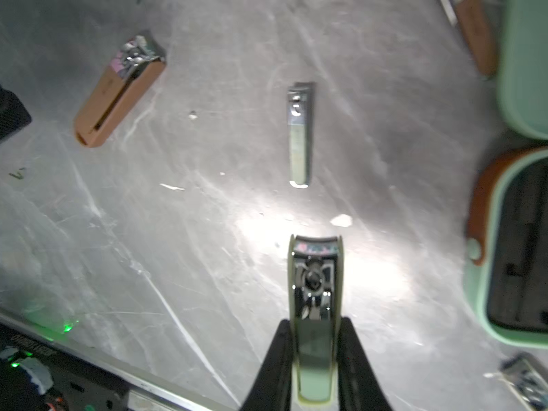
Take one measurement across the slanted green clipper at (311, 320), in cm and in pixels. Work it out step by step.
True size ≈ 1.7 cm
Opposite edges: (290, 320), (340, 320)
Size in the image = 340 − 290 = 50 px
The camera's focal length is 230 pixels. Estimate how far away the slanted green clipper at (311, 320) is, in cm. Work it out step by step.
Depth = focal length × true size ÷ size in the image = 230 × 1.7 ÷ 50 = 7.8 cm
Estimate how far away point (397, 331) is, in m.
0.164
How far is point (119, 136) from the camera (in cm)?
16.6
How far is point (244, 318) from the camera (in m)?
0.182
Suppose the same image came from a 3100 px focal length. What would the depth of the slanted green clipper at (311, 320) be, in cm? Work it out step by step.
Depth = focal length × true size ÷ size in the image = 3100 × 1.7 ÷ 50 = 105.4 cm
